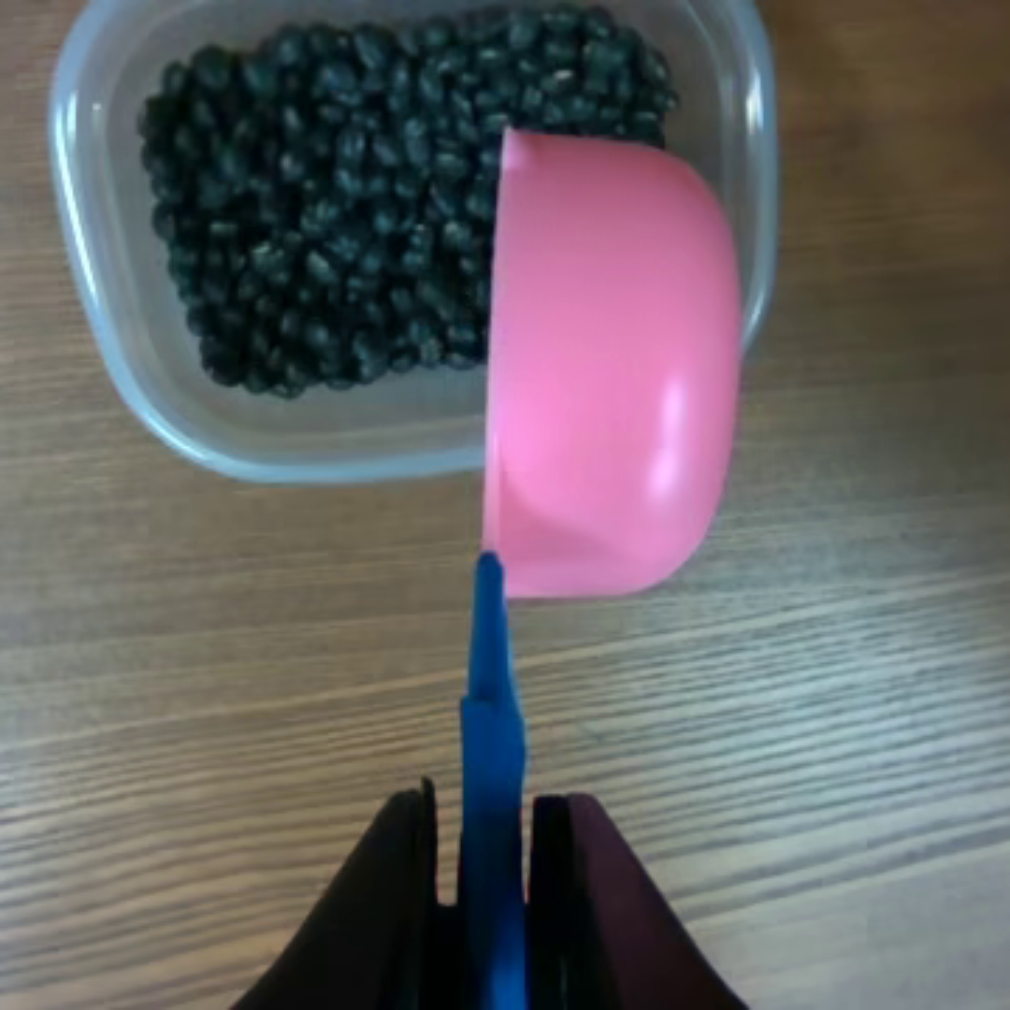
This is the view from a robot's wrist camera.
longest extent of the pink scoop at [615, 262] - 8 cm.
